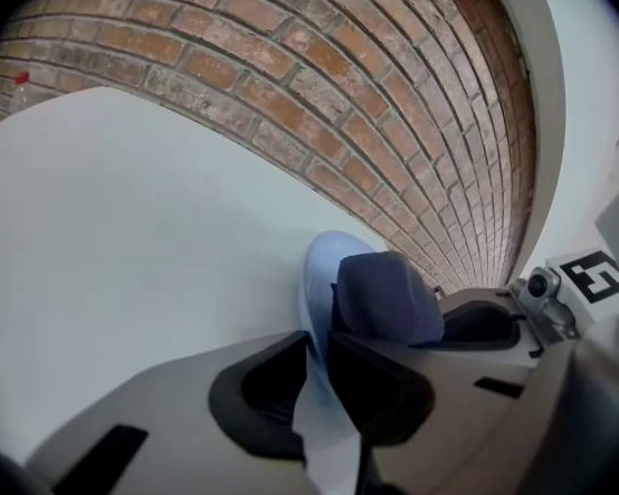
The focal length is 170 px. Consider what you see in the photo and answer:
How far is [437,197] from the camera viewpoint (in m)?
0.422

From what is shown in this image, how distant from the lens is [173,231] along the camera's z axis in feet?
0.414

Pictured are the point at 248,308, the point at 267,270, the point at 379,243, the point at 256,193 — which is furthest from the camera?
the point at 379,243

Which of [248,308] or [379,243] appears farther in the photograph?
[379,243]

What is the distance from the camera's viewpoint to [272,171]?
1.011 feet

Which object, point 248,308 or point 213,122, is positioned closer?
point 248,308

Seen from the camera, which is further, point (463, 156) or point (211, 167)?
point (463, 156)

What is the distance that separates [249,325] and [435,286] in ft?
3.830

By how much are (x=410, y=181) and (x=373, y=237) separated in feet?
0.599

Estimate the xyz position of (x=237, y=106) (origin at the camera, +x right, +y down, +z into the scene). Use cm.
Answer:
(-12.9, -24.9, 23.9)

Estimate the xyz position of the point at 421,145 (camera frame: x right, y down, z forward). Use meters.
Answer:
(0.257, -0.239, 0.314)

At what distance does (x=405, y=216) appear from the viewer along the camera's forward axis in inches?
18.32

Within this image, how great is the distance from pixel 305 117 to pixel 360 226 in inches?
11.54

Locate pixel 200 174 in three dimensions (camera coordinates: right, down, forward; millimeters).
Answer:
(-135, -90, 182)

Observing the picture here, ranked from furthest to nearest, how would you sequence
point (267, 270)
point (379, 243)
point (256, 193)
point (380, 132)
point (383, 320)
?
point (379, 243) → point (380, 132) → point (256, 193) → point (267, 270) → point (383, 320)

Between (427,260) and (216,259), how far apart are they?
0.813 m

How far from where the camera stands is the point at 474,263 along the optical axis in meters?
0.790

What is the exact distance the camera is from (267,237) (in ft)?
0.683

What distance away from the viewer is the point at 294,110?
258mm

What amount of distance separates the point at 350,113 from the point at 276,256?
11.67 inches

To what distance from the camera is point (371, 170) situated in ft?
1.169

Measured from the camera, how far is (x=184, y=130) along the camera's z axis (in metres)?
0.208
